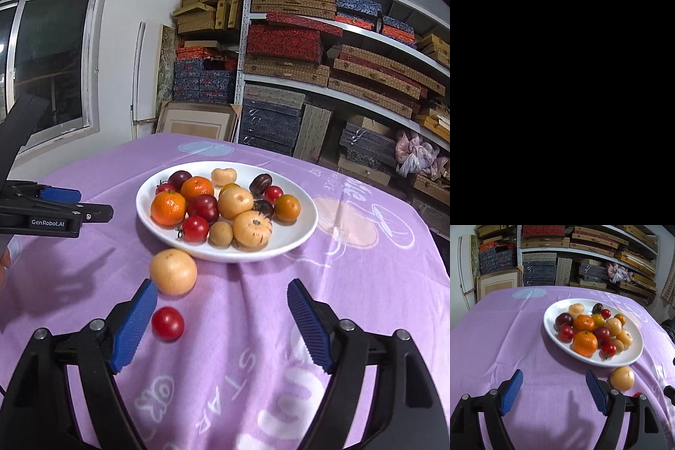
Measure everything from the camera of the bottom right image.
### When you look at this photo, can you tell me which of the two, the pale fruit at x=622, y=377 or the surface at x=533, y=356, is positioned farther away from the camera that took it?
The surface at x=533, y=356, by depth.

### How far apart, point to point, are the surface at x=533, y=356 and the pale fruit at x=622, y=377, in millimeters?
Somewhere around 166 mm.

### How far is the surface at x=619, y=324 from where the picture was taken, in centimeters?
21.1 cm from the camera.

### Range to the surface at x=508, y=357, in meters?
Somewhere near 0.188 m.

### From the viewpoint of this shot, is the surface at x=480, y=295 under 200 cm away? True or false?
true

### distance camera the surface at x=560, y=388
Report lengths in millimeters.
It's about 158 mm away.

